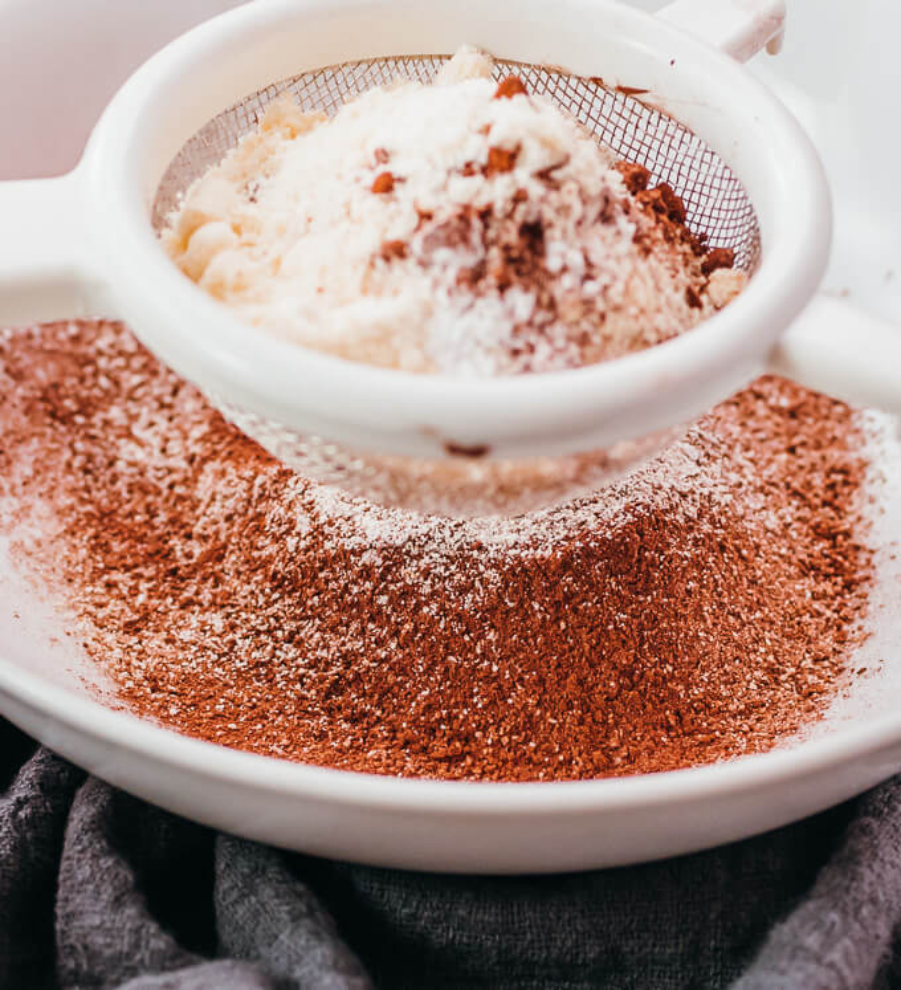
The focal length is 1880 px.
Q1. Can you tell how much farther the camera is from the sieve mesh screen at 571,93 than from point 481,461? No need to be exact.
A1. My estimate is 0.08 meters.

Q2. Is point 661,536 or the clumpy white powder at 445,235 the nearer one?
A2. The clumpy white powder at 445,235.

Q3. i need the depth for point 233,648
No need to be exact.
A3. Somewhere near 0.41 meters.

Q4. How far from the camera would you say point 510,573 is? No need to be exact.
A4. It's roughly 0.41 meters from the lens.

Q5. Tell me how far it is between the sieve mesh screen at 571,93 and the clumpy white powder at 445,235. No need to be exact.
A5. Approximately 0.09 meters.

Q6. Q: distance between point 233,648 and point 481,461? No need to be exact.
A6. Estimated: 0.10 meters.

